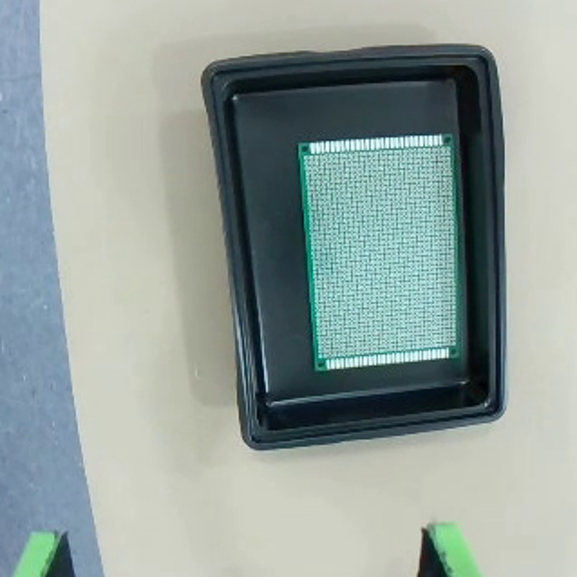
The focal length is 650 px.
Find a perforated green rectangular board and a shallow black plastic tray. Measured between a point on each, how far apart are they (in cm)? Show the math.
Perforated green rectangular board: at (380, 198), depth ≈ 32.1 cm
Shallow black plastic tray: at (272, 105), depth ≈ 30.7 cm
Difference in the image plane ≈ 7.0 cm
Depth difference = 32.1 − 30.7 = 1.4 cm
Straight-line distance = √(difference in the image plane² + depth difference²) = √(7.0² + 1.4²) = 7.1 cm
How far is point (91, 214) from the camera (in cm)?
32.4
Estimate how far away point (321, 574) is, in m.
0.389
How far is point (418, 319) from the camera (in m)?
0.339
